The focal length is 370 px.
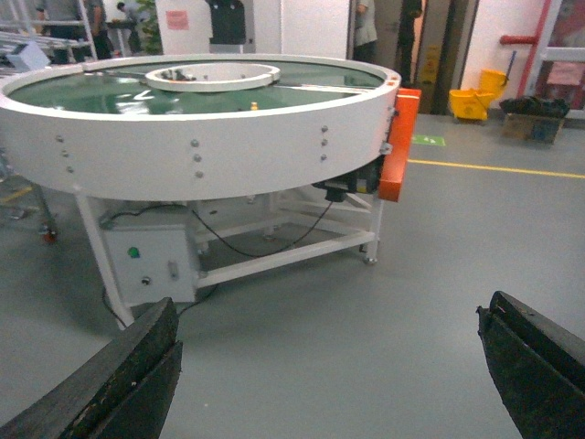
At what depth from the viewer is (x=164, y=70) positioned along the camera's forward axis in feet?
5.789

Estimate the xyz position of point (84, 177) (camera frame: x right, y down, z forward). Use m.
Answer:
(-0.620, -0.144, 1.059)

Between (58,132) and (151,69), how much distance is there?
1154 millimetres

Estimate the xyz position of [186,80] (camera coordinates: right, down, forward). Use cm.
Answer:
(-57.3, -74.3, 184.9)

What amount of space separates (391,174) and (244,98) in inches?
24.71

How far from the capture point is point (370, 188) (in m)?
1.470

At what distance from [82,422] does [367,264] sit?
1.807 meters

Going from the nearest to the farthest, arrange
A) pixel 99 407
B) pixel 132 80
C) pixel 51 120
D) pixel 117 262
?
pixel 99 407
pixel 51 120
pixel 117 262
pixel 132 80

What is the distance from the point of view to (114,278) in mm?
1270

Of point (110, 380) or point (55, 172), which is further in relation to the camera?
point (55, 172)

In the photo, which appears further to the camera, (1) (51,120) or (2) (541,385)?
(1) (51,120)

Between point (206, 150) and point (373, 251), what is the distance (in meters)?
1.047

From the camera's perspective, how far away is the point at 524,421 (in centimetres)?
8.7

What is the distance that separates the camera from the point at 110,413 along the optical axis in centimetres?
7.0

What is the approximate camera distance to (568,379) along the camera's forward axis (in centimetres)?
7.4

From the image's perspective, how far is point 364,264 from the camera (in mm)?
1825

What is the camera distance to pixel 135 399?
7.7cm

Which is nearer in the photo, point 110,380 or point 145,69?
point 110,380

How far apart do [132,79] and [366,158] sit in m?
1.197

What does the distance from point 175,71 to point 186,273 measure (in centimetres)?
110.4

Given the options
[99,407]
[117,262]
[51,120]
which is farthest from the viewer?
[117,262]

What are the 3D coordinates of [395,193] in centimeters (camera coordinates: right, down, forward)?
(36.6, -13.4, 142.9)

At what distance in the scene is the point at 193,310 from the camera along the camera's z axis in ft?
5.071
